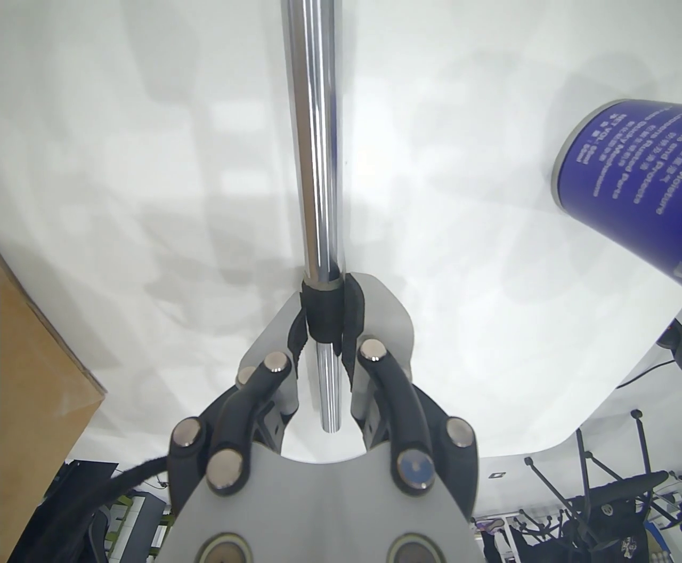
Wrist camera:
**Along the viewing direction, how far away is pixel (64, 240)? Use a full sentence.**
The estimated depth of pixel (64, 240) from the camera is 11.2 centimetres.

**depth check: pixel (242, 153) beyond pixel (227, 343)? (yes/no)**
no

**is the camera less than 13 centimetres away from pixel (460, 95)
(yes/no)**
yes

**Tell me how far into the scene pixel (291, 337) sits, measured from the camera. Use a full sentence.**
Pixel (291, 337) sits 9.8 centimetres from the camera.

**Please report the distance between the lens and pixel (170, 341). Use a full sentence.**
The distance between the lens and pixel (170, 341) is 15.5 centimetres.

**Between pixel (242, 153) and pixel (170, 341), how far is it? Use a full sentence.**
The vector from pixel (170, 341) to pixel (242, 153) has a length of 12.5 centimetres.

**How far is pixel (433, 90) from me, looking through this camera? Use a full sentence.**
Judging by eye, pixel (433, 90) is 8.0 centimetres from the camera.

**Pixel (433, 90) is how far from pixel (460, 95)? Use a full sentence.**
The segment joining pixel (460, 95) and pixel (433, 90) has a length of 0.9 centimetres.

